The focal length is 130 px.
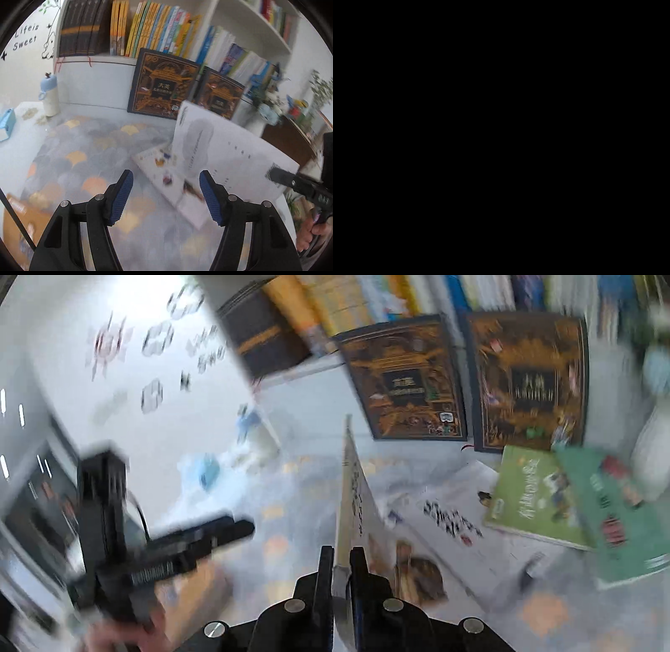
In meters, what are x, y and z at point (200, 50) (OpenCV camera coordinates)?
(0.124, -0.312, 0.363)

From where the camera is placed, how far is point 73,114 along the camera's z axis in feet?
1.177

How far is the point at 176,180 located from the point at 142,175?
0.080 metres

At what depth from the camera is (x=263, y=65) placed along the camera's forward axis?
411mm

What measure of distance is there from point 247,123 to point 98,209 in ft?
2.253

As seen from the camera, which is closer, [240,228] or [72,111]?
[240,228]

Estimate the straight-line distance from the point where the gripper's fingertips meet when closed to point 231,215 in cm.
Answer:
8.4

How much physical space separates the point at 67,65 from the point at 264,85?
86.5 centimetres

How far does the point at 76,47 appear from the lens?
0.279m

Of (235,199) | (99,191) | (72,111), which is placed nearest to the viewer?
(235,199)

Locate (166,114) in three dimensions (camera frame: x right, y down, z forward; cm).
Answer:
(0.4, -9.4, 49.1)

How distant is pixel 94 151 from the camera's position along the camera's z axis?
0.938 feet

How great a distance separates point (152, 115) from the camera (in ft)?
1.581

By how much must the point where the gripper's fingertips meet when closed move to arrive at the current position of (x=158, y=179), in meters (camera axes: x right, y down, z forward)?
(-0.014, 0.056, 0.148)

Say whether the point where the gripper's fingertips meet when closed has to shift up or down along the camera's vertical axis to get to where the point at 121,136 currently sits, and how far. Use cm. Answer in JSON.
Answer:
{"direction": "up", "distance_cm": 4.3}

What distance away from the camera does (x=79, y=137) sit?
0.300m

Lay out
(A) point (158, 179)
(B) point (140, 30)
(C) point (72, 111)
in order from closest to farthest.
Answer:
(A) point (158, 179) → (B) point (140, 30) → (C) point (72, 111)

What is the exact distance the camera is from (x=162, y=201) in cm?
24.6

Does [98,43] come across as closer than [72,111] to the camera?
Yes

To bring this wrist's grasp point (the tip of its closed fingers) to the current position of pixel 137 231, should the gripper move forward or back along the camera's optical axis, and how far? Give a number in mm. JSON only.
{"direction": "forward", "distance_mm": 55}

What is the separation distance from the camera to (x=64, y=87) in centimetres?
35.4

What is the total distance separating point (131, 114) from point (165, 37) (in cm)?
31.3

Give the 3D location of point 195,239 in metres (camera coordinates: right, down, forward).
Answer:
(0.062, 0.205, 0.197)

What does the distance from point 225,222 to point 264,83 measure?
69.5 centimetres

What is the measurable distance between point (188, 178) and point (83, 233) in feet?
0.866

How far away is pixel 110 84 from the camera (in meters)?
0.395
